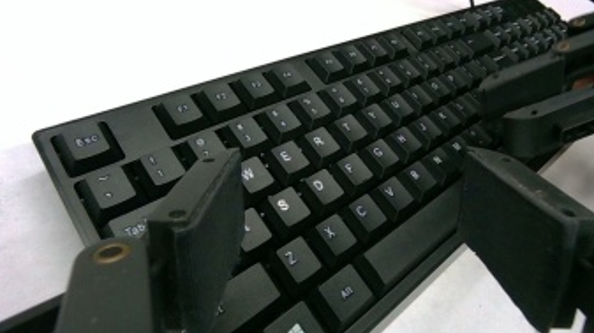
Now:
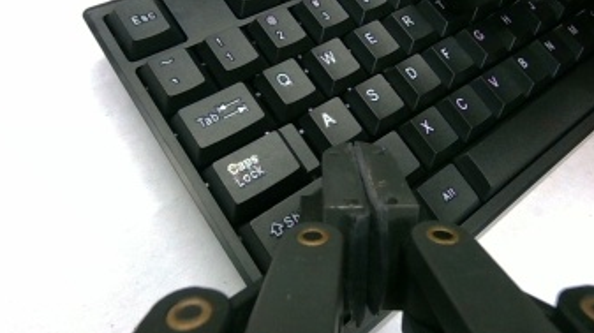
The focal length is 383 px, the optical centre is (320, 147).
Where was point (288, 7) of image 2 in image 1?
[215, 130]
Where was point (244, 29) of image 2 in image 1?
[175, 148]
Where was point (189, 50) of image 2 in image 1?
[125, 167]
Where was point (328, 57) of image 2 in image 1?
[247, 173]
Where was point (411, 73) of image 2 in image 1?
[318, 185]
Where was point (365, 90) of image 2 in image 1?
[277, 201]
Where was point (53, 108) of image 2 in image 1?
out of view
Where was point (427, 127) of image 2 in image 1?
[330, 233]
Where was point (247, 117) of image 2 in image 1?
hidden
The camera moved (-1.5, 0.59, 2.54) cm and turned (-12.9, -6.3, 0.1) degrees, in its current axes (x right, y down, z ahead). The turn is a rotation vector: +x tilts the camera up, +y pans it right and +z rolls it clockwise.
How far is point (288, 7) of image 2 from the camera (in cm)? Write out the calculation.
In image 1: (215, 130)
Lens distortion: small
Corrected for the turn = (215, 130) rotated by (12.9, 6.3, -0.1) degrees = (256, 43)
Disparity in y = 43 − 7 = 36 px
Pixels from centre = 43 − 147 = -104 px
Depth = (focal length × move down − pixels from centre × move ahead) ÷ disparity = (383 × 0.59 − (-104) × 2.54) ÷ 36 = (225.97 − (-264.16)) ÷ 36 = 490.13 ÷ 36 = 13.6 cm
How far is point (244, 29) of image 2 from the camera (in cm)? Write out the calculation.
In image 1: (175, 148)
Lens distortion: small
Corrected for the turn = (175, 148) rotated by (12.9, 6.3, -0.1) degrees = (219, 62)
Disparity in y = 62 − 29 = 33 px
Pixels from centre = 62 − 147 = -85 px
Depth = (focal length × move down − pixels from centre × move ahead) ÷ disparity = (383 × 0.59 − (-85) × 2.54) ÷ 33 = (225.97 − (-215.9)) ÷ 33 = 441.87 ÷ 33 = 13.4 cm
